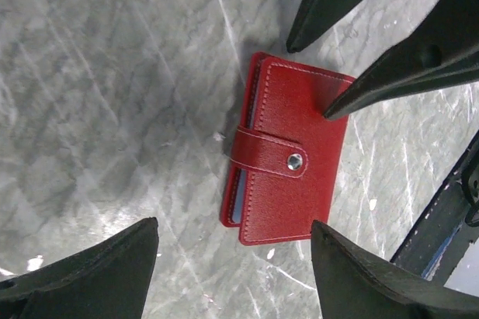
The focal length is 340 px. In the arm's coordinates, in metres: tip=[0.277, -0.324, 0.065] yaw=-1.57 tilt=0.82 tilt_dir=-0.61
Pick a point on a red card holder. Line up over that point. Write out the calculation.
Red card holder: at (285, 155)
Where the gripper would land: (188, 198)
Error right in the picture ≈ 0.047 m
Error up in the picture ≈ 0.025 m
Picture right, in the arm's axes = (cos(yaw), sin(yaw)) = (cos(-1.57), sin(-1.57)) = (0.001, -1.000)
Picture up, in the arm's axes = (-sin(yaw), cos(yaw)) = (1.000, 0.001)
Move = error right * picture right + error up * picture up = 0.047 * (0.001, -1.000) + 0.025 * (1.000, 0.001) = (0.025, -0.047) m
New position = tip + move = (0.277, -0.324) + (0.025, -0.047) = (0.302, -0.371) m
Distance to move = sqrt(0.025^2 + (-0.047)^2) = 0.053 m
Lined up before the move (within 0.02 m)? 0.053 >= 0.02, so no
